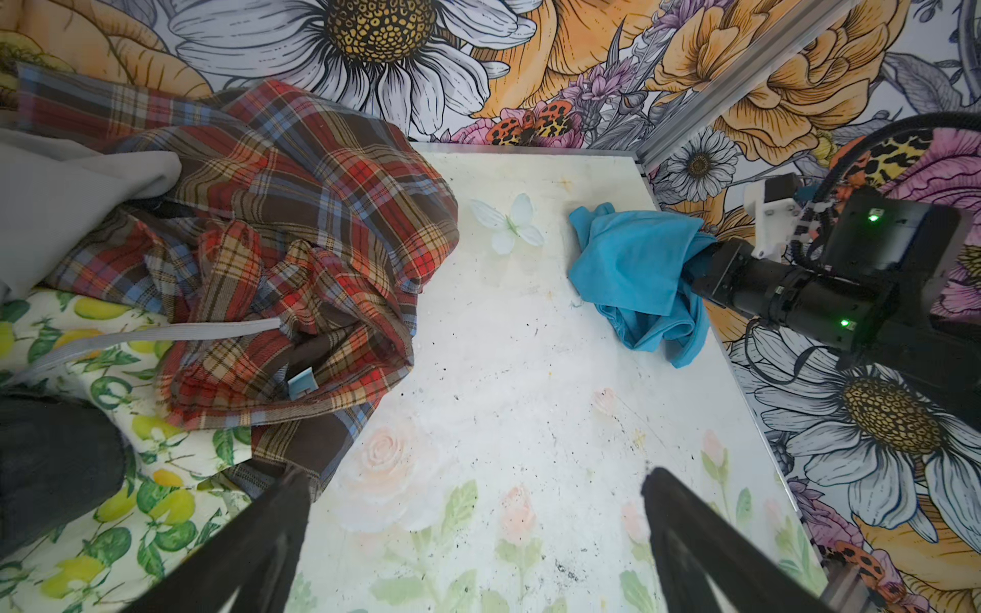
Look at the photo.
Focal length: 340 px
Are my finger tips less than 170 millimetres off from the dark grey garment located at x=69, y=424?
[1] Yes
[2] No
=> 2
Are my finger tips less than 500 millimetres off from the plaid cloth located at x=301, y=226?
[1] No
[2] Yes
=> 2
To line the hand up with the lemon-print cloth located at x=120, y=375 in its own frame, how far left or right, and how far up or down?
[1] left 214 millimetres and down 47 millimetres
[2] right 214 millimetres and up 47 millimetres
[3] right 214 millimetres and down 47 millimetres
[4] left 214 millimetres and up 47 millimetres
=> 1
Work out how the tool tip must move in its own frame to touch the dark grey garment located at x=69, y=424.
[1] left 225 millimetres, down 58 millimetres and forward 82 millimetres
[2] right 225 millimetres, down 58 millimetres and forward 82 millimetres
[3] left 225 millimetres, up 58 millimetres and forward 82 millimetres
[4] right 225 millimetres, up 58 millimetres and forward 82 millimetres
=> 1
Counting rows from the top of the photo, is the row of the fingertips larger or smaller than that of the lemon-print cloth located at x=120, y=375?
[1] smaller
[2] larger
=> 2
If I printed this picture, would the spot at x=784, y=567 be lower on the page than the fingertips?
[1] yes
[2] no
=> 1
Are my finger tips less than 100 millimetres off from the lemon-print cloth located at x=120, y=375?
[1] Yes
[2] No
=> 2
